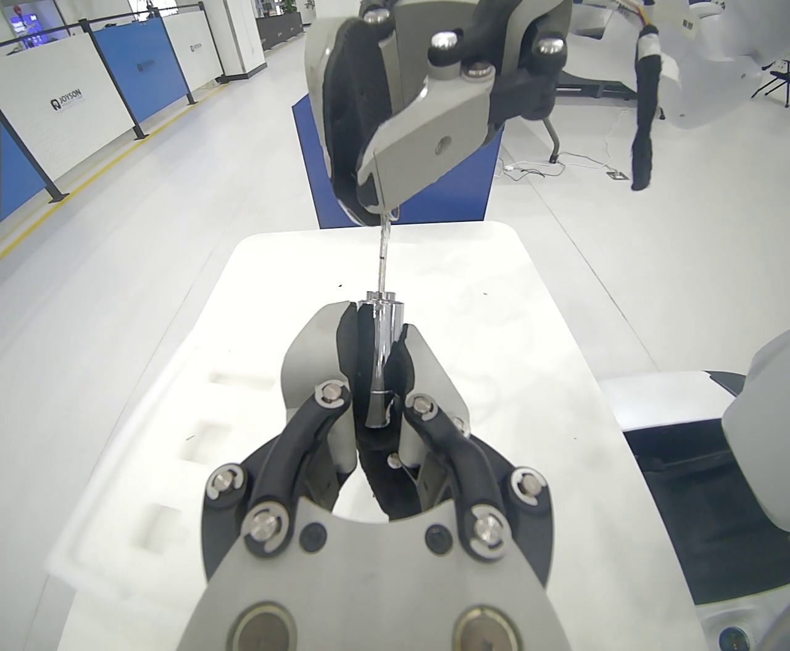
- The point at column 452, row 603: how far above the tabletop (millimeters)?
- It's 280 millimeters up.
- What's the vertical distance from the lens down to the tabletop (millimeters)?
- It's 350 millimeters up.
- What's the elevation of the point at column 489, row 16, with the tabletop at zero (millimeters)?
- It's 346 millimeters up.
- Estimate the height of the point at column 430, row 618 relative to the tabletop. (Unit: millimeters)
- It's 281 millimeters up.
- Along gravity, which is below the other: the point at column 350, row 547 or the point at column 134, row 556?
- The point at column 134, row 556 is lower.
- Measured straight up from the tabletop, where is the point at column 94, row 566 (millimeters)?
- Its height is 35 millimeters.
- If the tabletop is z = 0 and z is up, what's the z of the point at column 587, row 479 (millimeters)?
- It's 0 millimeters up.
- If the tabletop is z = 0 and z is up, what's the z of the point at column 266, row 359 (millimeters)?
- It's 30 millimeters up.
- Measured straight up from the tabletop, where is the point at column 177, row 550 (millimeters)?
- Its height is 31 millimeters.
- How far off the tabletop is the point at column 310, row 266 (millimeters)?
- It's 0 millimeters up.
